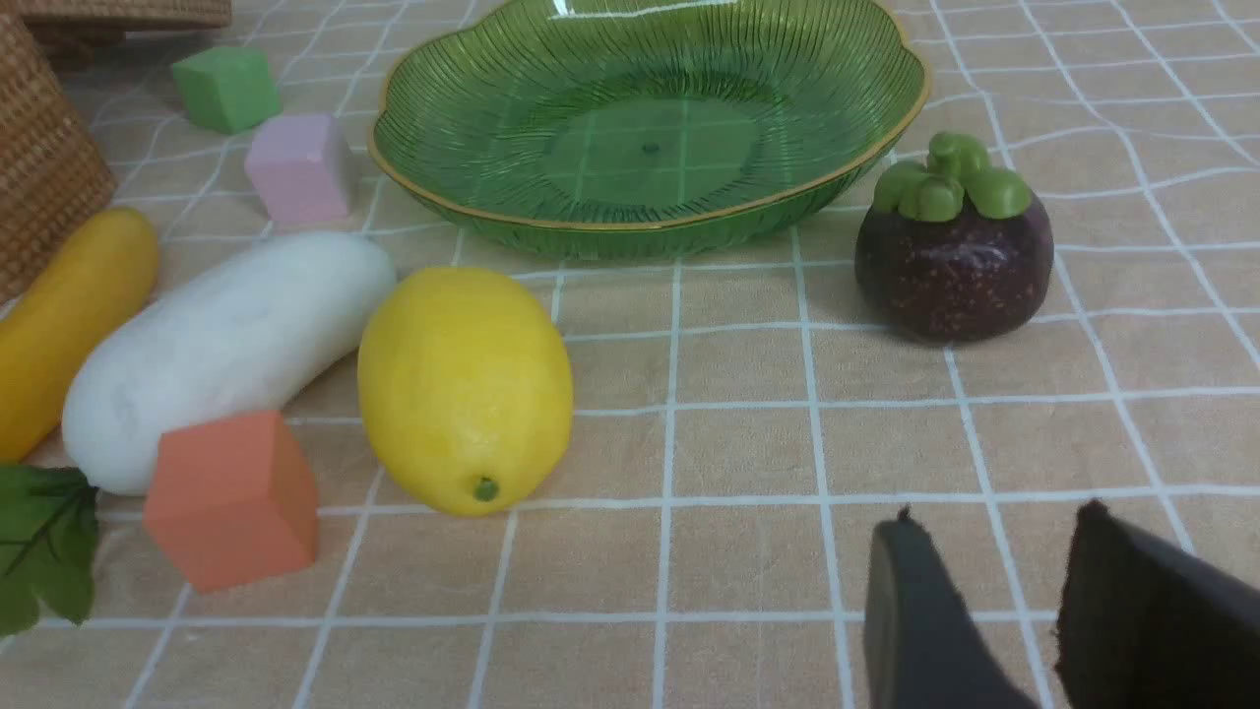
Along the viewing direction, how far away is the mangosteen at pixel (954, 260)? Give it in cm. About 28.1 centimetres.
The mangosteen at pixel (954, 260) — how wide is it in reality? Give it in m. About 0.067 metres.
